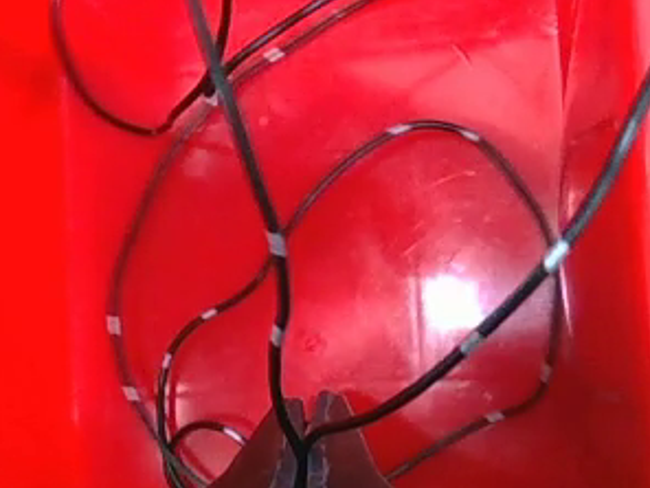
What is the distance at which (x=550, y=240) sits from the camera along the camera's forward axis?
0.15 m

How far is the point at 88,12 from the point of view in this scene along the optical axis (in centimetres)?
17.8

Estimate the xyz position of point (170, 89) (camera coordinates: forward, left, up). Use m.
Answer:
(0.173, 0.030, 0.030)

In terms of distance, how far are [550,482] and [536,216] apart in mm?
47

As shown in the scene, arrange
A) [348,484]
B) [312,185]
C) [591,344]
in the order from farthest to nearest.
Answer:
[312,185]
[591,344]
[348,484]

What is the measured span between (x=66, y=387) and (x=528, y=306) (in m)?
0.09

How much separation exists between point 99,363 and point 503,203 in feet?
0.27

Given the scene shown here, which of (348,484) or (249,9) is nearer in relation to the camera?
(348,484)

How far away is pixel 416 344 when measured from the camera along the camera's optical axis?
0.512 feet

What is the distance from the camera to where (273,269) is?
164 millimetres

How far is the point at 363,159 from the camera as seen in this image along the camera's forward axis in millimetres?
162

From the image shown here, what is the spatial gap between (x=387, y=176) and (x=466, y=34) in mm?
30

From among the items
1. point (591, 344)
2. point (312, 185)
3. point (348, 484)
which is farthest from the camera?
point (312, 185)

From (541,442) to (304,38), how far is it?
0.09 meters

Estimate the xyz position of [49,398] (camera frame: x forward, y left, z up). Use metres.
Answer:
(0.163, 0.052, -0.029)

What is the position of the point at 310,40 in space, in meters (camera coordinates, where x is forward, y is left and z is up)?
(0.167, 0.003, 0.038)

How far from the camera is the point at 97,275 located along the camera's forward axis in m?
0.17

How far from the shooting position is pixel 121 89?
0.574 ft

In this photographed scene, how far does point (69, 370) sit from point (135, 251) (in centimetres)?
2.7

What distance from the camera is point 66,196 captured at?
0.574ft

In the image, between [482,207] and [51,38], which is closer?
[482,207]

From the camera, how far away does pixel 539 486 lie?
0.15 metres

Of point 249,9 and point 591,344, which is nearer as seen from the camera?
point 591,344
